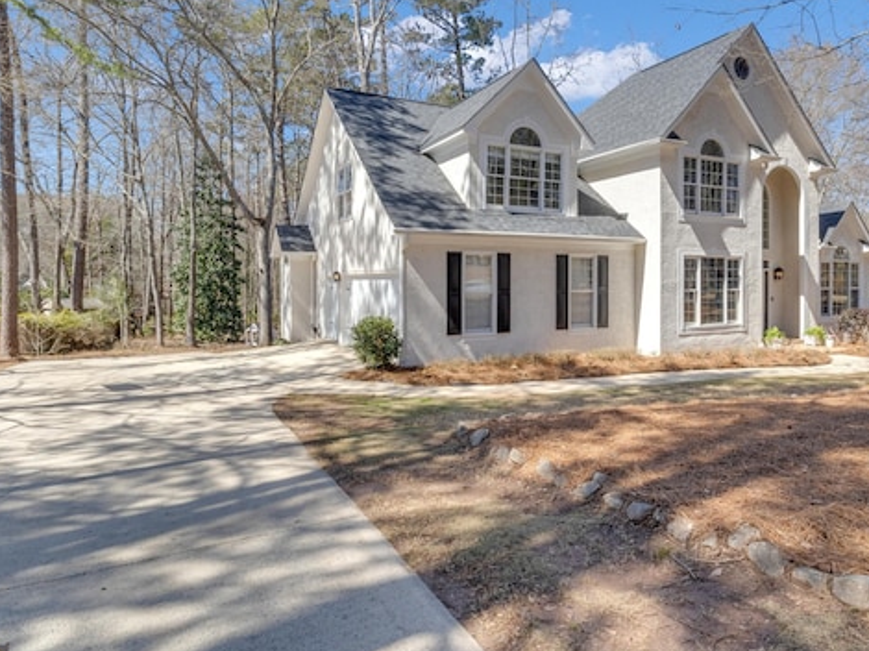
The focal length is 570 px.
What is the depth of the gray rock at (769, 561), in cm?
339.6
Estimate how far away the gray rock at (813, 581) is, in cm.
320.7
